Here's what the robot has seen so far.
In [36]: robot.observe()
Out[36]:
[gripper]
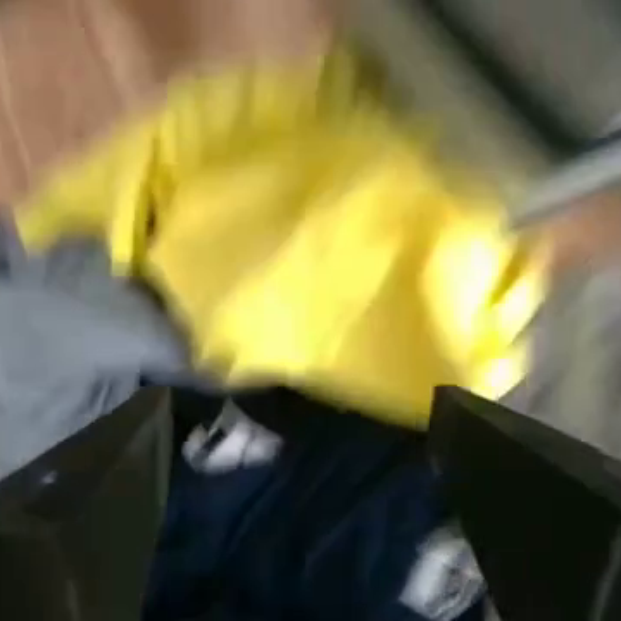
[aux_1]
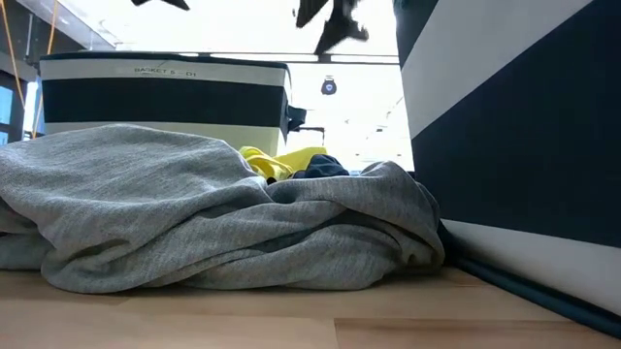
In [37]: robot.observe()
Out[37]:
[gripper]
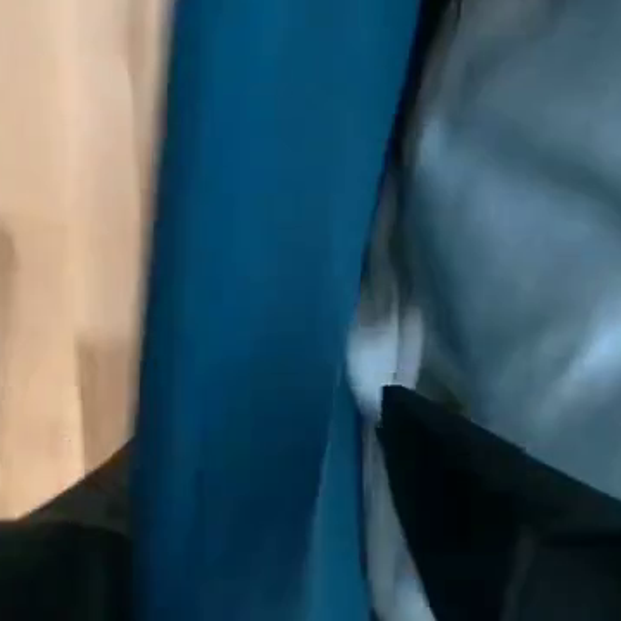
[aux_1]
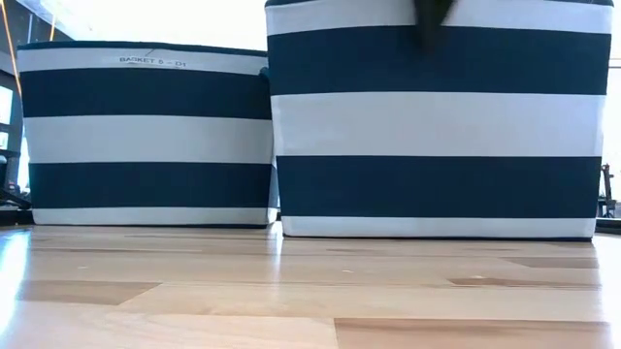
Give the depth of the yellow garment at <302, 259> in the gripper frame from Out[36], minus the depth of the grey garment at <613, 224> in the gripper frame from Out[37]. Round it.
0.15 metres
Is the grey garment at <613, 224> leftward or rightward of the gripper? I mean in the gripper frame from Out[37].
right
